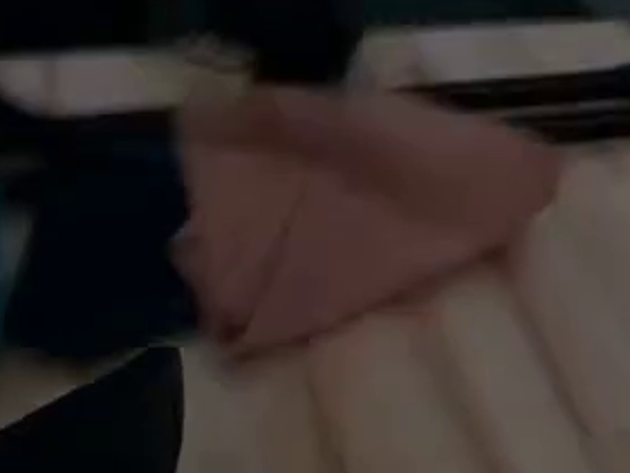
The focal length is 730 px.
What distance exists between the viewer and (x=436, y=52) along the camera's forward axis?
69.5cm

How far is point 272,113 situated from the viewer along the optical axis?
19.07 inches

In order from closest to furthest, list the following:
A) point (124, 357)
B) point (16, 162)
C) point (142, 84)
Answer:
point (124, 357) → point (16, 162) → point (142, 84)

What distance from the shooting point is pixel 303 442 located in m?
0.406

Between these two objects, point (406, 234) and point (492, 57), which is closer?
point (406, 234)

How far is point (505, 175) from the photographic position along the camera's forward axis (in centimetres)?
48.9

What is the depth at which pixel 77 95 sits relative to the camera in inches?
24.00

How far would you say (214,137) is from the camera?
486mm

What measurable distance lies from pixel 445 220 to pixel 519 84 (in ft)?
0.784

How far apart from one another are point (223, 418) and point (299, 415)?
43mm

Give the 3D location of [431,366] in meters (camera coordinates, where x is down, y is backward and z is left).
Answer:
(0.080, -0.445, -0.073)

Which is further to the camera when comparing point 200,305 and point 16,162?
point 16,162

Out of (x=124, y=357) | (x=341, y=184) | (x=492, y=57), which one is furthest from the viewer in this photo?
(x=492, y=57)

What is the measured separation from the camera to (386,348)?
17.81 inches

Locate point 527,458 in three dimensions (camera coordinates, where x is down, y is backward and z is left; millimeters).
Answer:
(126, -403, -121)

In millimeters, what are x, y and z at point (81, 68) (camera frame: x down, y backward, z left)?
(-143, -638, 197)

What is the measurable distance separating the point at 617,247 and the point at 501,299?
0.368ft

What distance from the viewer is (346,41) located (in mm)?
495

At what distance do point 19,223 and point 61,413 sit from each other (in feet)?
1.434

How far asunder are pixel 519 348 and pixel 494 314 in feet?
0.096

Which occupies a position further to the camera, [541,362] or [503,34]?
[503,34]

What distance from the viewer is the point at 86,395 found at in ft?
0.291

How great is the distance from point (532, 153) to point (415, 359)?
0.545 feet
